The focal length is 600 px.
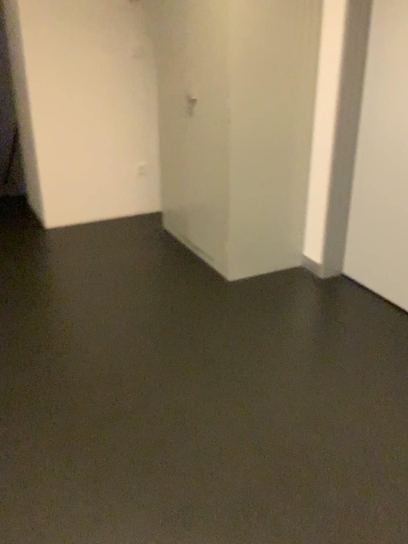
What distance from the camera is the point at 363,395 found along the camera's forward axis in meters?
2.41

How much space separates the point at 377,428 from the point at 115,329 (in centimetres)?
130

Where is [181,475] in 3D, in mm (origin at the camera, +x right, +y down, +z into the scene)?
(-76, 683, 2001)

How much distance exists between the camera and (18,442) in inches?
84.4

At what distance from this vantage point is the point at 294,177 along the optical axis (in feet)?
10.8

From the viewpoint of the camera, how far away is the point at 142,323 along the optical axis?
2935 millimetres

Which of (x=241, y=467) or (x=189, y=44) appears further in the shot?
(x=189, y=44)

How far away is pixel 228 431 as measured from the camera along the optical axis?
2211 mm

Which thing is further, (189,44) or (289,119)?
(189,44)

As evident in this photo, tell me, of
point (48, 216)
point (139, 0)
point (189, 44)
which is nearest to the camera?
point (189, 44)

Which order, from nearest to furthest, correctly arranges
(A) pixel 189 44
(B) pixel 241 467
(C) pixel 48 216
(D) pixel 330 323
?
(B) pixel 241 467
(D) pixel 330 323
(A) pixel 189 44
(C) pixel 48 216

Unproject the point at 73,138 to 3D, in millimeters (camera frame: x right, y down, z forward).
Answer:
(-880, -900, 4026)

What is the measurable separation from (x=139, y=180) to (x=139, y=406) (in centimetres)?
236

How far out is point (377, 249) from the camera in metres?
3.20

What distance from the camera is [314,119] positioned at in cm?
323

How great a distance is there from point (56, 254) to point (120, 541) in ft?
7.45

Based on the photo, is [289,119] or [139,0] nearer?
[289,119]

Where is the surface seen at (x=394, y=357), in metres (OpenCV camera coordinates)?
(0.86, 0.38, 2.67)

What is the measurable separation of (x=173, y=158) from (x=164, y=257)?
0.73 m

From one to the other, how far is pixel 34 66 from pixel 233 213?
1.63 metres

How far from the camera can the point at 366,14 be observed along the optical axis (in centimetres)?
289

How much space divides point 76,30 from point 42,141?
0.73 m

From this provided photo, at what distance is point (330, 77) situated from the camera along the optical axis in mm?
3107
